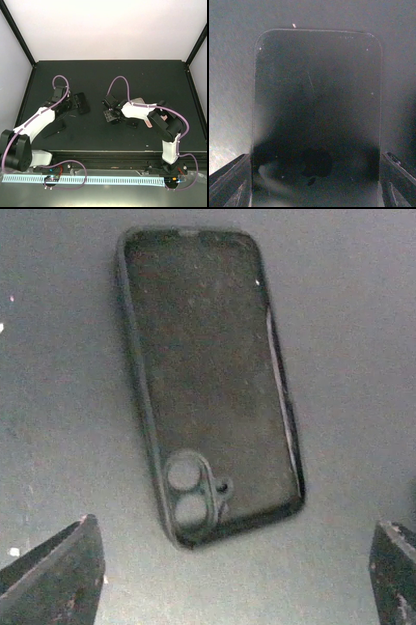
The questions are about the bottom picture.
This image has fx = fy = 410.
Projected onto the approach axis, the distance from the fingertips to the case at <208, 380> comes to 113 mm.
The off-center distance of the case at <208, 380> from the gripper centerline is 15 mm left.
